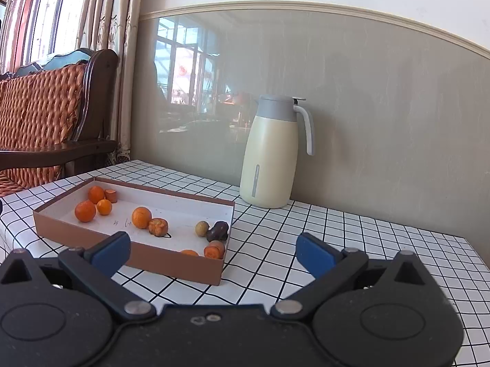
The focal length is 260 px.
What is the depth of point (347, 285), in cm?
6.7
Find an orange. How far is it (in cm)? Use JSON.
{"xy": [85, 210], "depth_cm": 43.9}
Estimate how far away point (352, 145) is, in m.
0.63
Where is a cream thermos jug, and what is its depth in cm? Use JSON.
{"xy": [272, 144], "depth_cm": 58.8}
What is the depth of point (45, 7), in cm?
148.1
